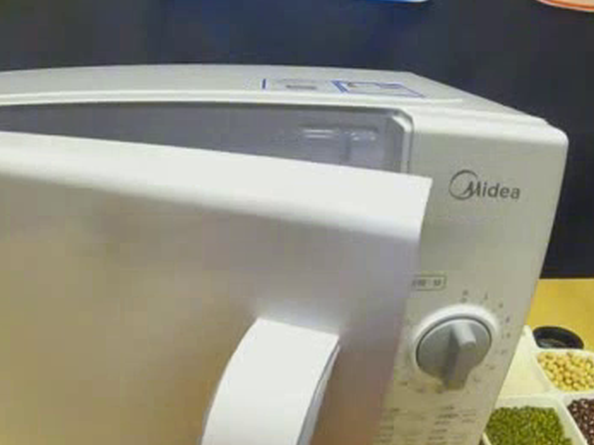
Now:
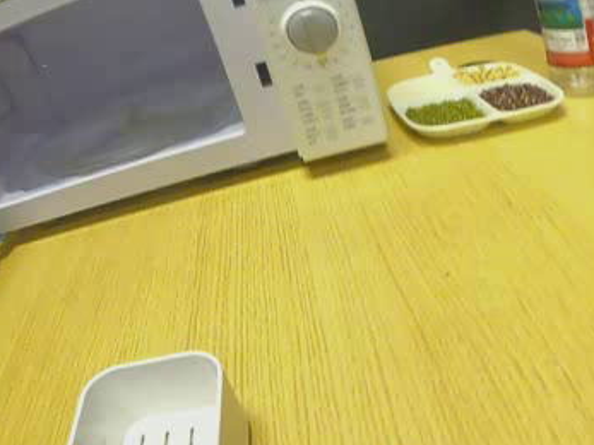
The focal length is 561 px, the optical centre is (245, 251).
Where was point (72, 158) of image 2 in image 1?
hidden
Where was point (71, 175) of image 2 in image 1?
hidden
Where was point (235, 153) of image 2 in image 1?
hidden
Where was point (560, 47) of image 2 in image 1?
out of view
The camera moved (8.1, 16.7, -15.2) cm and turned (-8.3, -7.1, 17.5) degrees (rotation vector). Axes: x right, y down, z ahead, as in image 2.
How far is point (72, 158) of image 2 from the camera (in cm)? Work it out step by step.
Same point in image 1: hidden, so can't triangulate
Depth ≈ 55.6 cm
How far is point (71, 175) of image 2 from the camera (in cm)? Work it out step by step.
Same point in image 1: hidden, so can't triangulate
Depth ≈ 52.6 cm
